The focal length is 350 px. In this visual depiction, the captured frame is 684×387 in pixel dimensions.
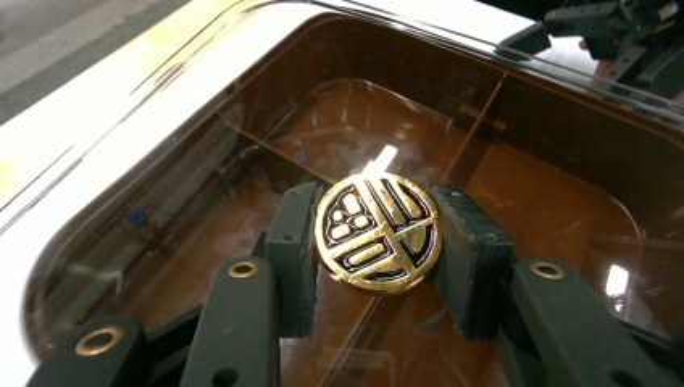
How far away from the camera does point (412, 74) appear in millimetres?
263

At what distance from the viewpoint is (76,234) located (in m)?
0.162

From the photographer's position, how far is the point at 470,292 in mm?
74

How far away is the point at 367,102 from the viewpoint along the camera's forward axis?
280mm

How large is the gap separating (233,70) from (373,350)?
0.248 meters

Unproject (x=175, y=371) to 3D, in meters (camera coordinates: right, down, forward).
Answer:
(-0.029, 0.032, 0.061)

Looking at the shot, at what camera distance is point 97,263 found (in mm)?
179

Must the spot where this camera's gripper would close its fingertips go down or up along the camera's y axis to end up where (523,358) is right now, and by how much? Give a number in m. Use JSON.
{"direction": "down", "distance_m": 0.025}

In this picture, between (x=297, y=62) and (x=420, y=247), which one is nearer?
(x=420, y=247)

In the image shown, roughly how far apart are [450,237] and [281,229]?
40mm

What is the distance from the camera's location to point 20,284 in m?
0.203

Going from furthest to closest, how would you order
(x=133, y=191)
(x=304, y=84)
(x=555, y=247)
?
1. (x=304, y=84)
2. (x=555, y=247)
3. (x=133, y=191)

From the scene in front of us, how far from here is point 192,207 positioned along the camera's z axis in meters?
0.224

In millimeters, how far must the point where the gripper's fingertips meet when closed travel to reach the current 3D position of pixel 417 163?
148

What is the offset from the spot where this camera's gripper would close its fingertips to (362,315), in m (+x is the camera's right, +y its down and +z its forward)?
(0.002, 0.063, 0.085)

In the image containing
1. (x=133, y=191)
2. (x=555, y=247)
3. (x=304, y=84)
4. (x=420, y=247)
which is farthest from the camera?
(x=304, y=84)

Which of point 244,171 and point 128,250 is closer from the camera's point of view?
point 128,250

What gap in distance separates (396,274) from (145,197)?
0.524ft

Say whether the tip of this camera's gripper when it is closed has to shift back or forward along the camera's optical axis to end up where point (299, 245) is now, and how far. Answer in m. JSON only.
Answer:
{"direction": "back", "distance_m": 0.038}

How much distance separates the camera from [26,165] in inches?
9.69

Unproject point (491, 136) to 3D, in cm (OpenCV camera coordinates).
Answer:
(11.1, -4.2, 25.5)

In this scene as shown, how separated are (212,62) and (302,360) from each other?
0.837 feet

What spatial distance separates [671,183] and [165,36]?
402mm

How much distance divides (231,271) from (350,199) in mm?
38

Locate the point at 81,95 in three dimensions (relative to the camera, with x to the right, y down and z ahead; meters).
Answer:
(-0.211, -0.079, 0.282)

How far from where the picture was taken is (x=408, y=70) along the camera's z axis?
262 mm
